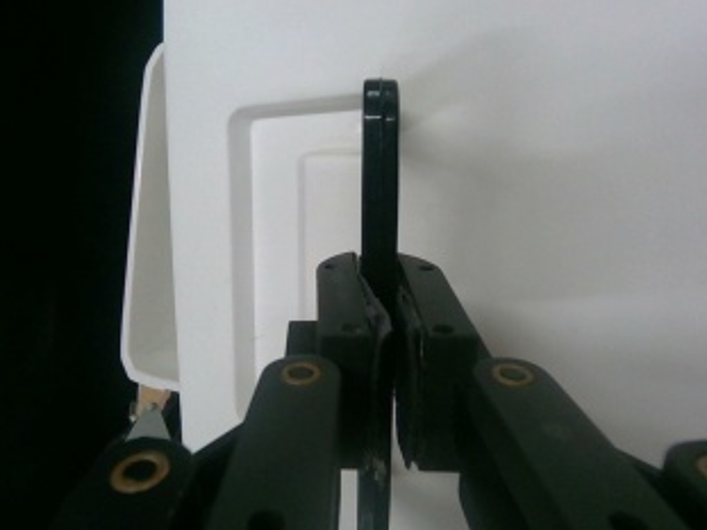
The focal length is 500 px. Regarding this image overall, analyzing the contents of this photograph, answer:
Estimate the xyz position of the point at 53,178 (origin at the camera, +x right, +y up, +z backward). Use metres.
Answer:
(-0.650, 0.187, -1.035)

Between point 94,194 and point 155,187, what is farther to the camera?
point 94,194

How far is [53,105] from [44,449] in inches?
29.77

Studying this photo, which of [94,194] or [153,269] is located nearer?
[153,269]

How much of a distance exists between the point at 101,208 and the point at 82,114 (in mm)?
208

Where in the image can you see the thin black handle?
(380, 176)

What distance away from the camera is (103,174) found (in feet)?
3.615

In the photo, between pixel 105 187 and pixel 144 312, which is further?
pixel 105 187

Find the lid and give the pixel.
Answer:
(589, 199)

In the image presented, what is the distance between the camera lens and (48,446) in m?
1.082

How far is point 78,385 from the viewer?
3.726 feet

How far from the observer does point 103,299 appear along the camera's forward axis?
116.2 cm

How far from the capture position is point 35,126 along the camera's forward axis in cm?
98.5

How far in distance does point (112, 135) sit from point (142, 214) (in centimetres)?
88.1

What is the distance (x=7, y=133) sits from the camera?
0.956 m

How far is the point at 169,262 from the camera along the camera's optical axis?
364 millimetres

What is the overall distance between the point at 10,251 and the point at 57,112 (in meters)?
0.310

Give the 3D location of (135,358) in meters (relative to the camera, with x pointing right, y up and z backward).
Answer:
(-0.152, -0.065, -0.336)

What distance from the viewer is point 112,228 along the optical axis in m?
1.146
